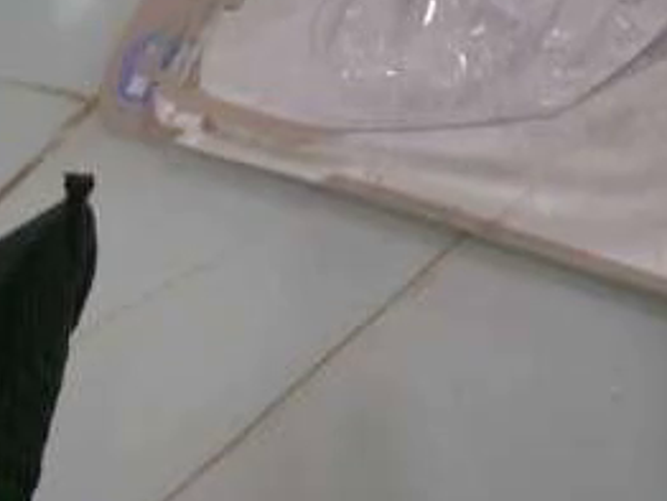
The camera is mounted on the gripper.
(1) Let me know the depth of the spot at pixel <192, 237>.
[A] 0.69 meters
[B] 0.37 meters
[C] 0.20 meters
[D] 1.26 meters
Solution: [C] 0.20 meters
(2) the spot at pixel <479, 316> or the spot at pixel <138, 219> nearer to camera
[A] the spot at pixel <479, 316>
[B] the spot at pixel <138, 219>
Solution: [A] the spot at pixel <479, 316>
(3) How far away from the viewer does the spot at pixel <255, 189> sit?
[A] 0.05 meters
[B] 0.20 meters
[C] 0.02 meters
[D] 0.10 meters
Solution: [B] 0.20 meters
